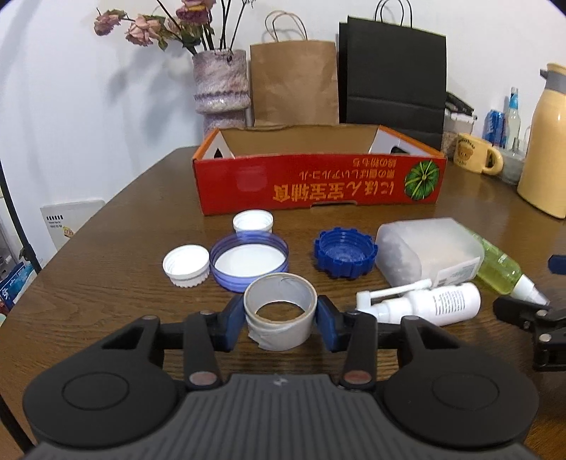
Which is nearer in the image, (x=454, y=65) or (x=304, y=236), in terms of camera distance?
(x=304, y=236)

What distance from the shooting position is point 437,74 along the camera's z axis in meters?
0.454

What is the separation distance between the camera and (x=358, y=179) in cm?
30.4

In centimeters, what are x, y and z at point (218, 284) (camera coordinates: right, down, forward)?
(-5.2, 4.0, 21.1)

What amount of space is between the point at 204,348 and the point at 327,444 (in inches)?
1.95

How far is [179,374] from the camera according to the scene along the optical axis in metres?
0.139

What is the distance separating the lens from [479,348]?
14.0 centimetres

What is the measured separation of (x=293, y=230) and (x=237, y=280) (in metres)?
0.101

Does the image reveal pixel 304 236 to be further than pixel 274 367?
Yes

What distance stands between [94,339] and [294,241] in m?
0.206

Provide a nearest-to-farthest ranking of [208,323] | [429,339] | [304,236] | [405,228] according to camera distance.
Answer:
[429,339] < [208,323] < [405,228] < [304,236]

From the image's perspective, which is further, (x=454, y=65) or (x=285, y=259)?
(x=454, y=65)

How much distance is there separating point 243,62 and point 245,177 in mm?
392

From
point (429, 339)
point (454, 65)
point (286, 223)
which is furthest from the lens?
point (454, 65)

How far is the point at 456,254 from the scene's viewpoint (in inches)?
6.91

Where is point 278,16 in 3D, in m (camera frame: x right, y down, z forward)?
(-0.007, -0.555, 0.495)

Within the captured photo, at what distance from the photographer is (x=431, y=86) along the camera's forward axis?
1.555 feet

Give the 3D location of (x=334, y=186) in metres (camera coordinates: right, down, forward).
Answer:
(0.063, -0.059, 0.306)

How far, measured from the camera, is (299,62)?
518 millimetres

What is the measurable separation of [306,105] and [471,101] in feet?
1.760

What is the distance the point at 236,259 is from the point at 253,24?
624mm

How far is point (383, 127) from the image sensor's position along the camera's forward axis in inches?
18.43

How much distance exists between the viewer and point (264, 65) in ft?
1.763
